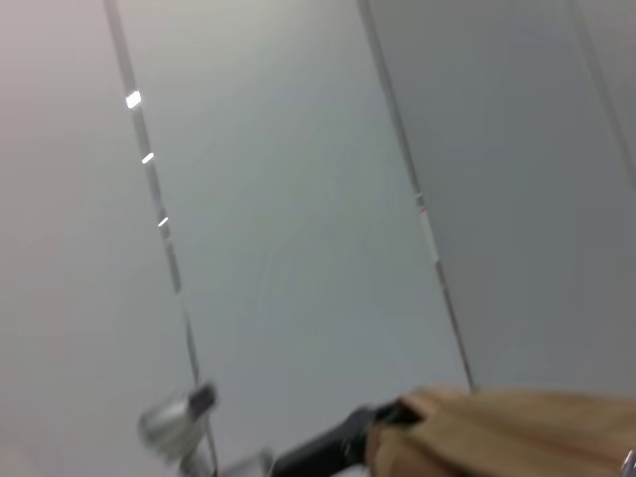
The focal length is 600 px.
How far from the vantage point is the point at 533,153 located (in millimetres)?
750

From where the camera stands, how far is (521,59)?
0.74 m

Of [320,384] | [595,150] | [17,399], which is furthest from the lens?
[320,384]

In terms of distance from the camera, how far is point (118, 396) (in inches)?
31.97

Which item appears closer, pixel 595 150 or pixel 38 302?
pixel 595 150

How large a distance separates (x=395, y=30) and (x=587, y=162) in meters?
0.43

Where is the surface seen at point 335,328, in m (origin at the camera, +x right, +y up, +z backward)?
(0.016, -0.133, -0.904)

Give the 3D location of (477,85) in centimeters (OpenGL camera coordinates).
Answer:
(20.8, 21.0, -82.6)

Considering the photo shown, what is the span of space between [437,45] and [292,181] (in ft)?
0.96

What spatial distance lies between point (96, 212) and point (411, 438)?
2.012 feet

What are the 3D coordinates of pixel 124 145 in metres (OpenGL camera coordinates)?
(-0.283, 0.134, -0.857)

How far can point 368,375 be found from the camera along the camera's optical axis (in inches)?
35.60

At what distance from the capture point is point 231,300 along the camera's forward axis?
87.1cm

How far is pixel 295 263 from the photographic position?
0.91 metres

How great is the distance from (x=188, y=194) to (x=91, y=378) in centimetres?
28.3

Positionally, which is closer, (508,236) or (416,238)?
(508,236)

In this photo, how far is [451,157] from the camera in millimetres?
903

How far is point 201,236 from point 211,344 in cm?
15.6

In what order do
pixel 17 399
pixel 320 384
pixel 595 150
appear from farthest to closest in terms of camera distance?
pixel 320 384
pixel 17 399
pixel 595 150

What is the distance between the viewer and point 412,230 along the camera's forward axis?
0.96 meters

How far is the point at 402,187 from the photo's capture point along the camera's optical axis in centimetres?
97.1

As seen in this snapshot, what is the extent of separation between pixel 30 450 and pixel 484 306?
0.64 meters

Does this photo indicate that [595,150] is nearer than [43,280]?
Yes
